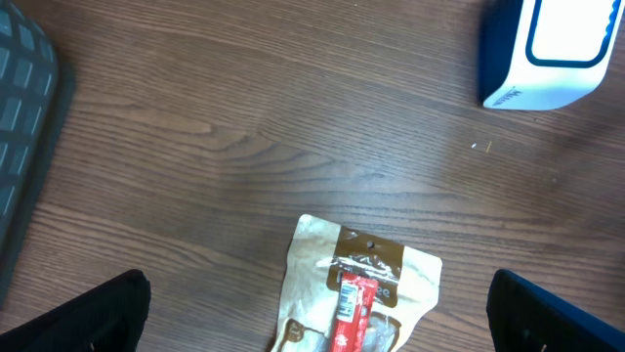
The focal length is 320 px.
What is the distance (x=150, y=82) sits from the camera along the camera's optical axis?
0.334m

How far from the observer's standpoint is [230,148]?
33.2cm

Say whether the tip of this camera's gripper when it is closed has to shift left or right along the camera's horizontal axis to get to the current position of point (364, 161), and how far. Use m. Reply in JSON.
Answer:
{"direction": "right", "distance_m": 0.054}

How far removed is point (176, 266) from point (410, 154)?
270 millimetres

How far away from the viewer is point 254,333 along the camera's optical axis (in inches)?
12.70

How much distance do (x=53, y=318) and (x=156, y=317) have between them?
301 mm

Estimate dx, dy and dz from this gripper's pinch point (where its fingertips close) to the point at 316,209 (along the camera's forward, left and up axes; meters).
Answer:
(0.236, -0.004, 0.000)

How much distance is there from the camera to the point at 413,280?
1.059 feet

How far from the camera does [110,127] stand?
0.329 meters

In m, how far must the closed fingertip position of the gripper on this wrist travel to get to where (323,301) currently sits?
0.230

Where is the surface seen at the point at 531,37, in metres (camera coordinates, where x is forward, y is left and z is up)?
(0.276, -0.192, 0.123)

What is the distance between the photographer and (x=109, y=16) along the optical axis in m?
0.336

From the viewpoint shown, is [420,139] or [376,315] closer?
[376,315]

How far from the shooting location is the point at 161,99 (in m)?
0.333

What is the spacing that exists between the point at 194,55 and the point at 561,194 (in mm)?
421

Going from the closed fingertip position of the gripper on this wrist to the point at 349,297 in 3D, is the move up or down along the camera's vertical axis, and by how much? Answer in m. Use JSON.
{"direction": "down", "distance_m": 0.082}

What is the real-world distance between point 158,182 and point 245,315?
0.164 m

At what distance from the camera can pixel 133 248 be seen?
0.323 metres

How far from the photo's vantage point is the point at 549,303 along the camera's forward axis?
69mm

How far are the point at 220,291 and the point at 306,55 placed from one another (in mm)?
264

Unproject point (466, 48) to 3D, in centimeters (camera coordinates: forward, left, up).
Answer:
(34.5, -16.7, 14.1)

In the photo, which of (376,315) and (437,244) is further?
(437,244)

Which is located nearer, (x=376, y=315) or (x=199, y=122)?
(x=376, y=315)

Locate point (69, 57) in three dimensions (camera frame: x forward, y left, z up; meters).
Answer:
(0.332, 0.259, 0.127)

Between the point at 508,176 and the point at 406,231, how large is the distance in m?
0.126
